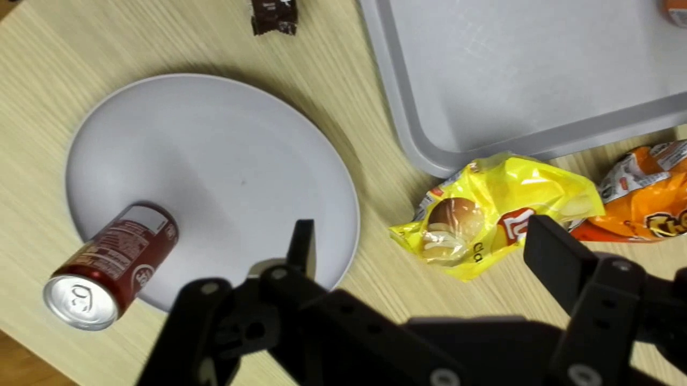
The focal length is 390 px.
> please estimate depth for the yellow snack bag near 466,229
33 centimetres
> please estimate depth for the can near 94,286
28 centimetres
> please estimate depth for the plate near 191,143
34 centimetres
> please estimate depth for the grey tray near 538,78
31 centimetres
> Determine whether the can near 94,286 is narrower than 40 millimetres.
no
